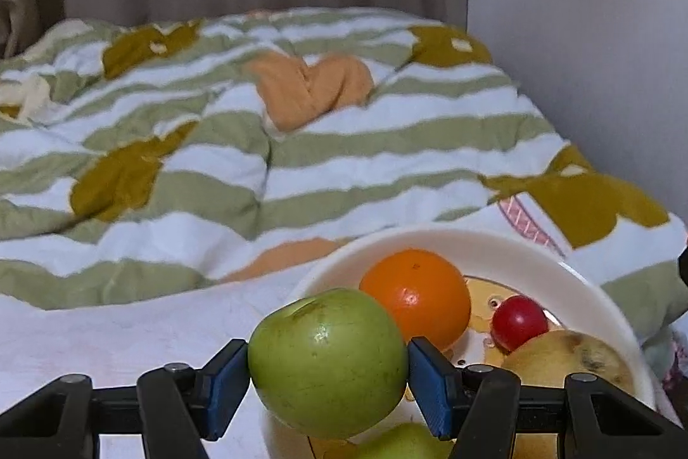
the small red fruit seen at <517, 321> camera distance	23.2 cm
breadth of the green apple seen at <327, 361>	4.6 cm
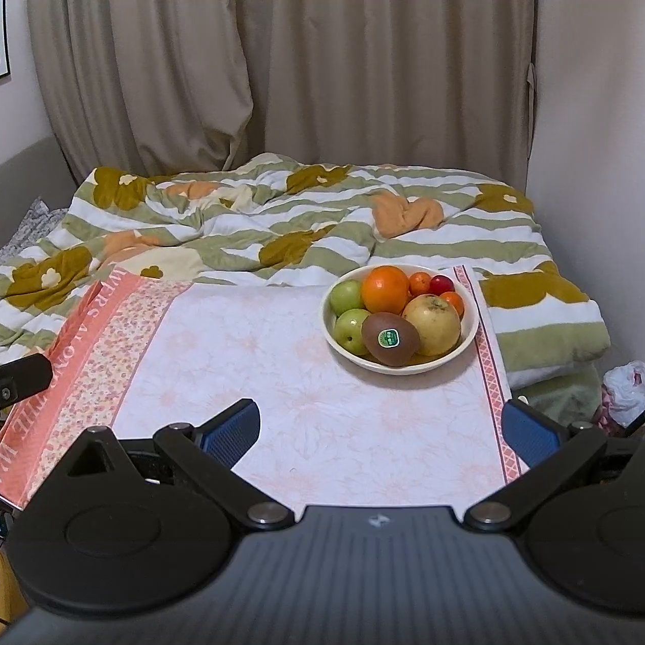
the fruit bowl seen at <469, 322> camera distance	46.6 cm
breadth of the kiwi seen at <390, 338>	6.2 cm
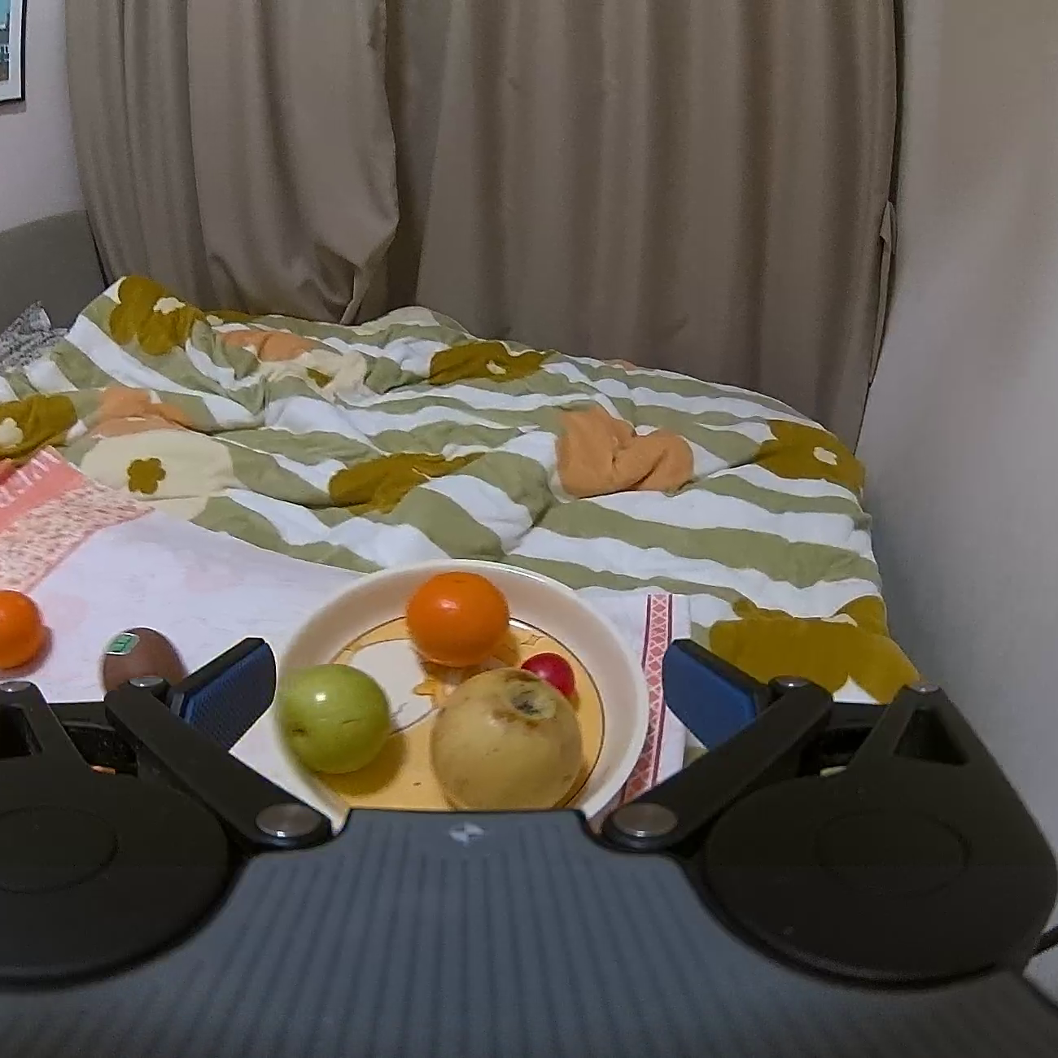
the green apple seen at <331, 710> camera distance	26.4 cm
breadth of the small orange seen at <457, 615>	5.6 cm
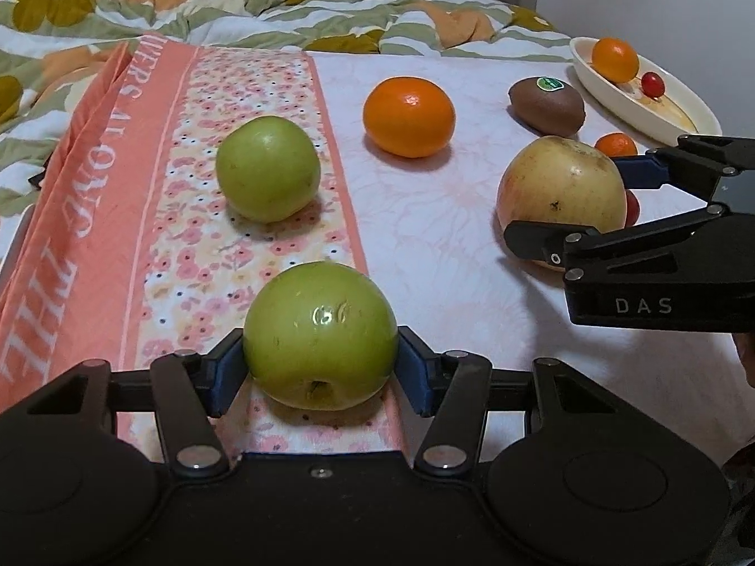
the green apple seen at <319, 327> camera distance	12.2 cm
